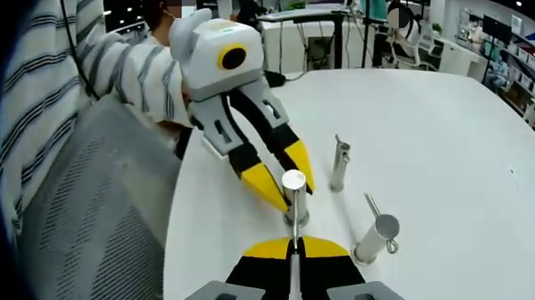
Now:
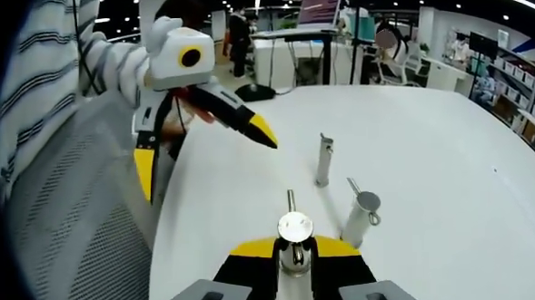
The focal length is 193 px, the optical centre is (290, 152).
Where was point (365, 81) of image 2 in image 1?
[378, 60]
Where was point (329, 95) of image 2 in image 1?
[342, 82]
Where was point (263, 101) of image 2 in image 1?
[273, 88]
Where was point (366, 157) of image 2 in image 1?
[383, 154]
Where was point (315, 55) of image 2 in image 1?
[326, 34]
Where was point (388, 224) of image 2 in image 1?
[402, 232]
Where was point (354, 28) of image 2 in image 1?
[365, 7]
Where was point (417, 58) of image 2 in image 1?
[430, 38]
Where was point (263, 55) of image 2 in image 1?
[272, 36]
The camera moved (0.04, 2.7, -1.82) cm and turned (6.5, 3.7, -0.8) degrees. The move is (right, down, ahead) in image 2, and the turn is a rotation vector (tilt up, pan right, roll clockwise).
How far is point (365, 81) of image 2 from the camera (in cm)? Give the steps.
Same point in image 1: (378, 60)
Lens distortion: too large to triangulate
Depth by eye ≈ 213.4 cm
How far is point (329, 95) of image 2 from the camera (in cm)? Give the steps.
Same point in image 1: (342, 82)
Lens distortion: too large to triangulate
Depth by eye ≈ 48.9 cm
